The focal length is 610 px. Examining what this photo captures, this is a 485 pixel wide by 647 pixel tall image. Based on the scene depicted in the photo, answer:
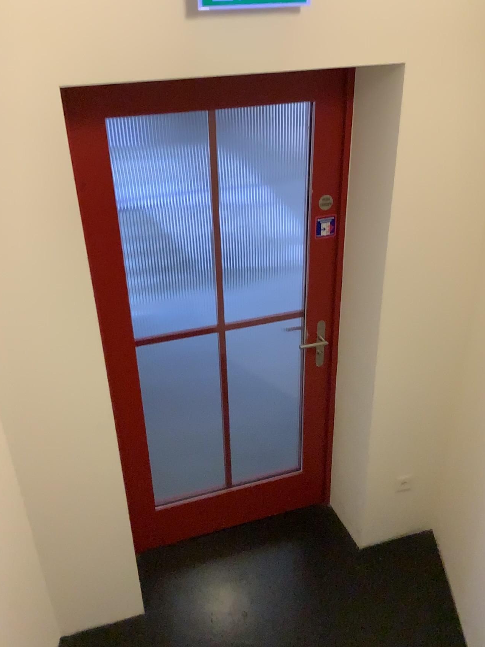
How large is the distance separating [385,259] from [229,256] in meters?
1.91

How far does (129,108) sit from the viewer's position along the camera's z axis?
6.18 feet

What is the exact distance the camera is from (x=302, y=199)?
3152mm

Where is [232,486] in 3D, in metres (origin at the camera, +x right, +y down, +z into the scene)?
(-0.05, 0.80, 2.99)

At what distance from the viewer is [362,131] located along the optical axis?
2162mm

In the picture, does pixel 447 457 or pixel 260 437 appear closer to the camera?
pixel 447 457

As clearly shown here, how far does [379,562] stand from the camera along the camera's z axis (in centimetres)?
280

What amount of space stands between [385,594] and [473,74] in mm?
2097

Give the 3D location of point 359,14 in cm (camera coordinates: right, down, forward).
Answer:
(34, -89, 177)

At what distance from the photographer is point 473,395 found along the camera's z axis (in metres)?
2.37

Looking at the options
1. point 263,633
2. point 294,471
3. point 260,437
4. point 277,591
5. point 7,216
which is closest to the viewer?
point 7,216

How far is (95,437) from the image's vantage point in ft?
6.95

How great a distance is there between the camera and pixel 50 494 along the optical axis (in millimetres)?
2156

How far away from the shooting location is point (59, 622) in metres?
2.43

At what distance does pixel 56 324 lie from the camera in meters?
1.87

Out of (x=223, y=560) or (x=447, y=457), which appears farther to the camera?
(x=223, y=560)

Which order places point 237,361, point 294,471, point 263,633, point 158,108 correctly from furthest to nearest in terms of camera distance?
point 237,361 → point 294,471 → point 263,633 → point 158,108

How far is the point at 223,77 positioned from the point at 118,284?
0.83m

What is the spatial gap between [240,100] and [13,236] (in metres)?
0.88

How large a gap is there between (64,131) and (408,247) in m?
1.23

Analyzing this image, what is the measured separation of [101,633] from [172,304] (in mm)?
2326

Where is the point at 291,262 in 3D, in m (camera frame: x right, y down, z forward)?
(0.28, -0.35, 3.51)
